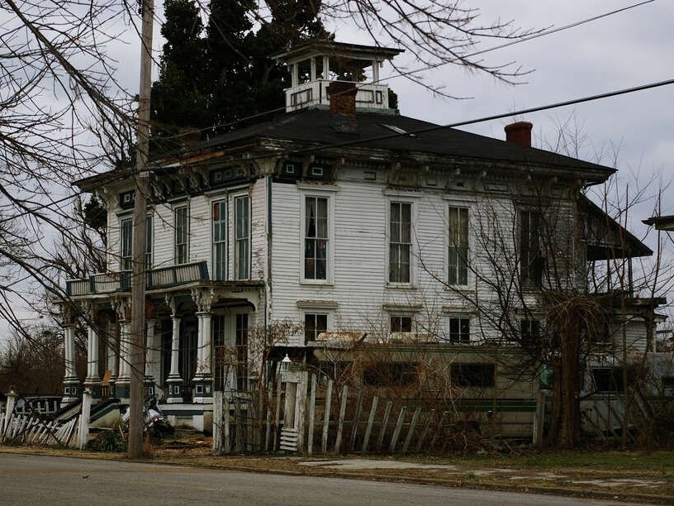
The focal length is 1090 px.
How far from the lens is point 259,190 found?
3137 cm

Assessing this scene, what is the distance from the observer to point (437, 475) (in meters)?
17.2

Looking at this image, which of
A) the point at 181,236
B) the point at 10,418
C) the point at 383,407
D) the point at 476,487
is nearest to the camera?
the point at 476,487

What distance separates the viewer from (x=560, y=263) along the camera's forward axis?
87.9ft

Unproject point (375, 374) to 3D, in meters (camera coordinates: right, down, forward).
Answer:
(0.86, 2.72, 24.47)

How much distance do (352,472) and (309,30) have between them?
1164cm

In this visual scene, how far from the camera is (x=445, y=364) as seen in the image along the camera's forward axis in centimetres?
2512

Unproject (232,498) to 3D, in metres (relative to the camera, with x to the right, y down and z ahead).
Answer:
(-1.20, 2.82, 12.61)

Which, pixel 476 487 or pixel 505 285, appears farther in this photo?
pixel 505 285

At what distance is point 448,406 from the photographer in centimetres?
2352

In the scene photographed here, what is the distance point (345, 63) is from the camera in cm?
729

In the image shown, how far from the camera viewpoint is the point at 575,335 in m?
24.8

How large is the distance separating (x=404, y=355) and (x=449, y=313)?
28.3 ft

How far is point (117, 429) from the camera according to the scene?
2846cm

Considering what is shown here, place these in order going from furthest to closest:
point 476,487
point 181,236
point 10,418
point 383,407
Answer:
point 181,236
point 10,418
point 383,407
point 476,487

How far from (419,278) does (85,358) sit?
2312 cm

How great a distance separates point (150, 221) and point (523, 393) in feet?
51.0

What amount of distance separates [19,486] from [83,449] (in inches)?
448

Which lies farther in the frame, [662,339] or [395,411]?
[662,339]

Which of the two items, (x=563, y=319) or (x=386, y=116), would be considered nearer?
(x=563, y=319)

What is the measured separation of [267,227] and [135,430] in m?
9.90

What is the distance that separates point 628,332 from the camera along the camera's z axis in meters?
33.0

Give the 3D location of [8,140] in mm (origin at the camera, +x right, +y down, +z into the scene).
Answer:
(-2255, -774, 7511)
